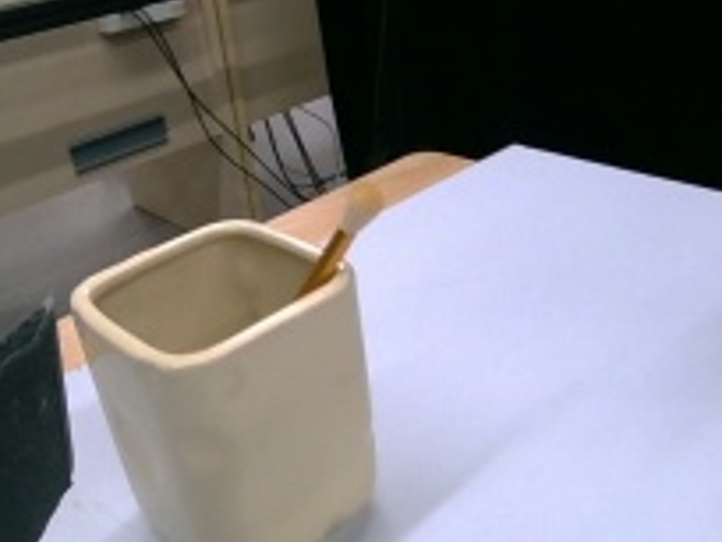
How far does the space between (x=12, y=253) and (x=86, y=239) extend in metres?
0.20

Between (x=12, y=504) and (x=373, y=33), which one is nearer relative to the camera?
(x=12, y=504)

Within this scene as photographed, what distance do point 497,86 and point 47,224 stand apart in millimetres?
1318

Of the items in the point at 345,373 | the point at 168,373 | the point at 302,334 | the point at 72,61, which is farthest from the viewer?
the point at 72,61

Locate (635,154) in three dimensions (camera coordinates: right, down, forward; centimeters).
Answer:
(48.7, -20.7, 137.9)

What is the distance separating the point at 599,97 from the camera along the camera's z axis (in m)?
1.39

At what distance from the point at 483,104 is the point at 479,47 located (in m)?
0.12

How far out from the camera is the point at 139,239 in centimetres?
200.4

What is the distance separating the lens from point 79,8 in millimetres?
1090

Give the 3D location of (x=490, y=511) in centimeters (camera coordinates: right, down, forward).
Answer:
(5.1, 9.5, 30.2)

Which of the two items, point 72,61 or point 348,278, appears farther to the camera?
point 72,61

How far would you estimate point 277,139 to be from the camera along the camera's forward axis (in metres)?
1.95

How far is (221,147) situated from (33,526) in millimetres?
1683

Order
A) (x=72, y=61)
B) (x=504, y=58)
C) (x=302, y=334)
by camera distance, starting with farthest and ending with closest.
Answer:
(x=504, y=58) > (x=72, y=61) > (x=302, y=334)

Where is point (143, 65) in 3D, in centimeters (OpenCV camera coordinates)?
(-42.7, -40.2, 150.3)

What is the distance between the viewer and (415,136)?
61.66 inches

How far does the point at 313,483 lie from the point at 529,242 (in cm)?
27.0

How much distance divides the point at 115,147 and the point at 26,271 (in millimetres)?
579

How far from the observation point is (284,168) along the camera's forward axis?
195.4cm

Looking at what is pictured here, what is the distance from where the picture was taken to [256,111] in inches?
68.02

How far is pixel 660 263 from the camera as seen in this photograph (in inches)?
17.87

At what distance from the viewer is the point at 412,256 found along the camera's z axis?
0.49m

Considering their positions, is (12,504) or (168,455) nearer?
(12,504)
